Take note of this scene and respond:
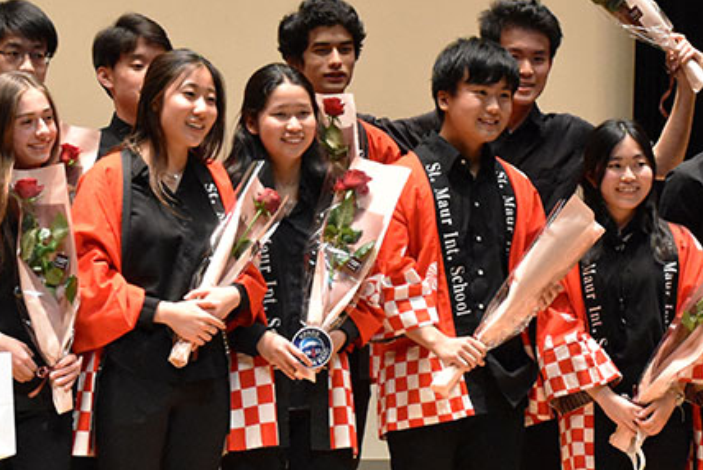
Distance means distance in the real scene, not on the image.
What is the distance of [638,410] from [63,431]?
1.26 metres

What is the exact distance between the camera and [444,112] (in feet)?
14.7

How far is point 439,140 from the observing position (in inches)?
177

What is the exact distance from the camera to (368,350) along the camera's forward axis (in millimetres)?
4514

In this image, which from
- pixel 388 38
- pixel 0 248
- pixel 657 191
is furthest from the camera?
pixel 388 38

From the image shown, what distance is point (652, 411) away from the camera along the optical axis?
14.1 feet

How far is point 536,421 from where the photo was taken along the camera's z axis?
458cm

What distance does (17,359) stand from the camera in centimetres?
383

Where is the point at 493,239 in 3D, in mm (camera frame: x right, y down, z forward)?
(320, 10, 4431)

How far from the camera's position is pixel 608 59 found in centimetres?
790

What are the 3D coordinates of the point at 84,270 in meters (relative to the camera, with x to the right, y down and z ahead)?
(-0.53, 0.07, 3.91)

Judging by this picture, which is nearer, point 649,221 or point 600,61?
point 649,221

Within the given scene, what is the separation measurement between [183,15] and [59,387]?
3388mm

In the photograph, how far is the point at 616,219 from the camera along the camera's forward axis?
4433 millimetres

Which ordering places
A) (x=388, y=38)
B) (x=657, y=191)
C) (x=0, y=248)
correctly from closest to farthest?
(x=0, y=248)
(x=657, y=191)
(x=388, y=38)

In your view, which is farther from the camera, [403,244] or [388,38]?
[388,38]

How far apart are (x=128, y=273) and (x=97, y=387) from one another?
0.24m

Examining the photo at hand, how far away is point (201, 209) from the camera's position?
13.5 feet

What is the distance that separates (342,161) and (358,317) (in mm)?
342

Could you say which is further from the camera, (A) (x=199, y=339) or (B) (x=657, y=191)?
(B) (x=657, y=191)

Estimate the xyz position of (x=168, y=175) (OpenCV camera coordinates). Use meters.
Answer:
(-0.38, -0.13, 4.10)

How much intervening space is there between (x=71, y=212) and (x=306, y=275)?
0.53 metres

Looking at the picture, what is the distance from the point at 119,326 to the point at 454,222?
90 cm
